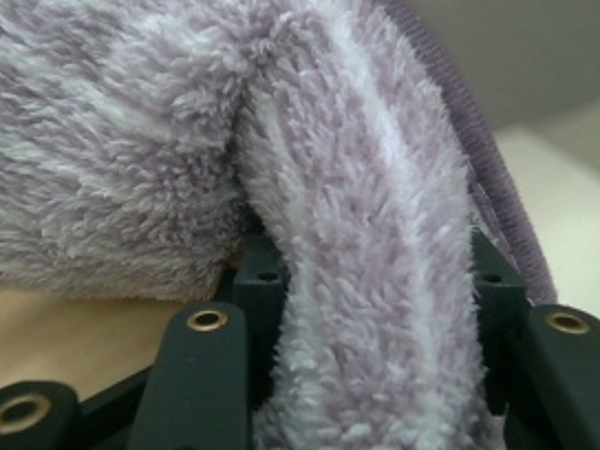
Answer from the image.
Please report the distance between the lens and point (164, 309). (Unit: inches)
5.4 in
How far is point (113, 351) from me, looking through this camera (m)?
0.135 m
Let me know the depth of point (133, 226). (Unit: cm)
8.9 cm
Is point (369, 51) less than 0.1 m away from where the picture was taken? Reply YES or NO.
YES
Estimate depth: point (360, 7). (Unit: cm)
8.2 cm
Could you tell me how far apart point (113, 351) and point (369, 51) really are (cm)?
10.6 cm
